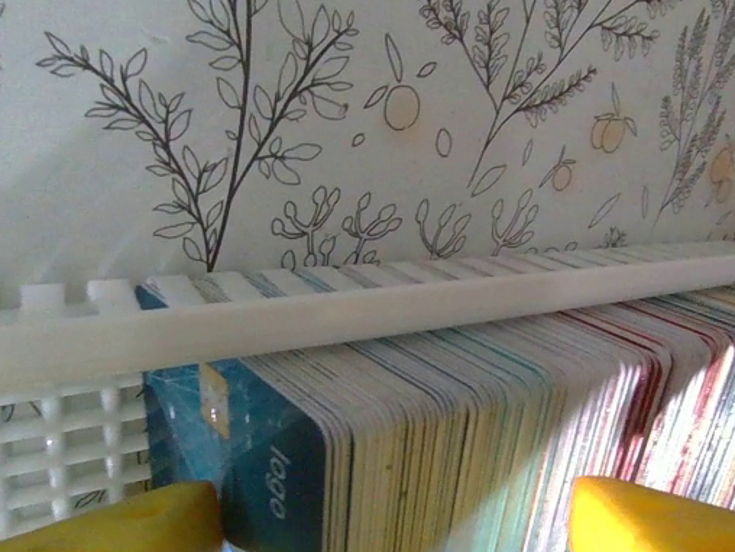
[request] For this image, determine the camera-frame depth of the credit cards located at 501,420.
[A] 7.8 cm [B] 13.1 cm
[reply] A
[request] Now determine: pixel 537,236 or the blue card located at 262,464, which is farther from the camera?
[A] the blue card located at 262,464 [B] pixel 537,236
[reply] B
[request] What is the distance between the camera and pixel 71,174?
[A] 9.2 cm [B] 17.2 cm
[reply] A
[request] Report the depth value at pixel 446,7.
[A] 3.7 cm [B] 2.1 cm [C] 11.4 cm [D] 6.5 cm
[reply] C
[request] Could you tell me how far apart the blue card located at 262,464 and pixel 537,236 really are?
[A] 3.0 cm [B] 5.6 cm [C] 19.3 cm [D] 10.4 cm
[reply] D
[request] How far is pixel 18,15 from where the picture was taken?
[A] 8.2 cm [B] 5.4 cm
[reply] A
